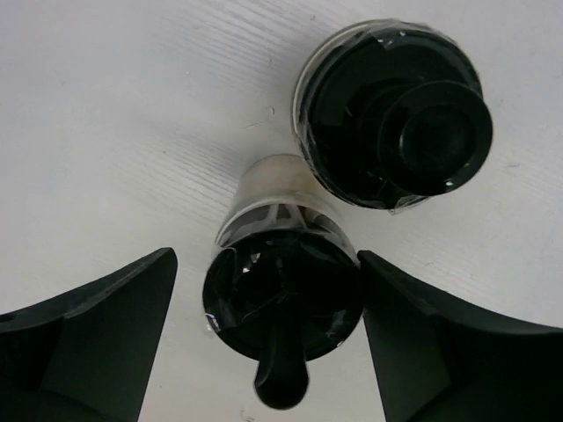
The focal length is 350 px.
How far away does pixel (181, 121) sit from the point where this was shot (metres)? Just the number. 0.208
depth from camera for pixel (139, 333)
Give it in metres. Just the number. 0.112
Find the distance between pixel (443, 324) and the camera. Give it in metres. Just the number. 0.073
